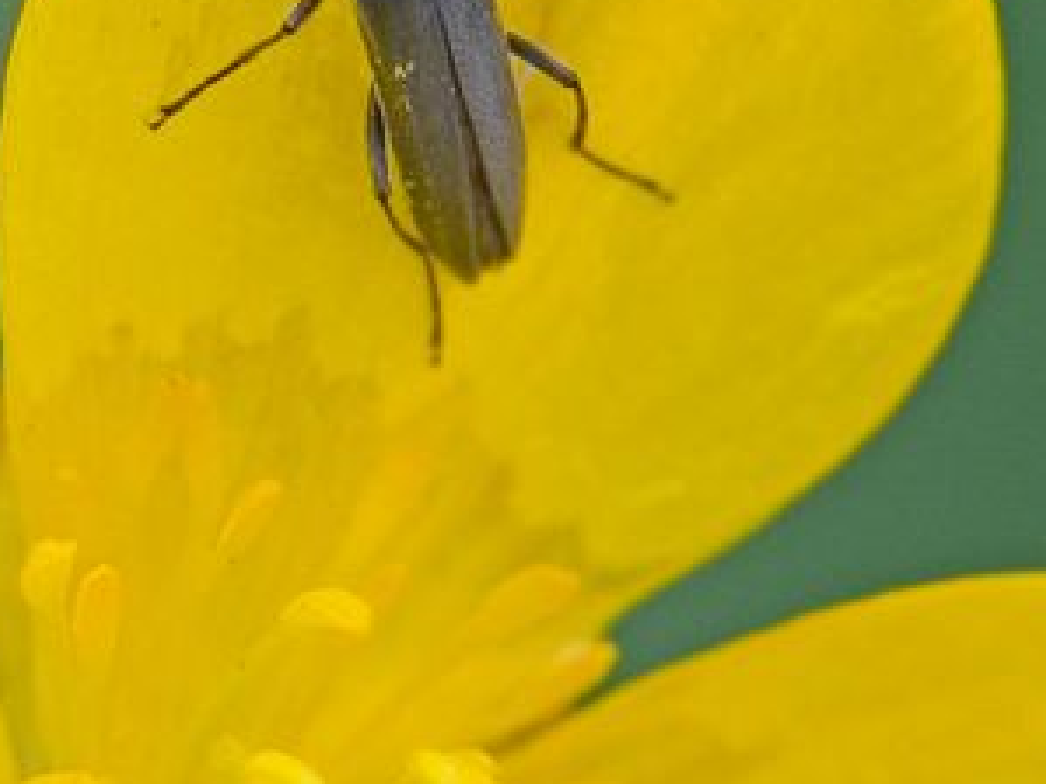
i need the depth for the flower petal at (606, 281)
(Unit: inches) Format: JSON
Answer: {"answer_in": 4}
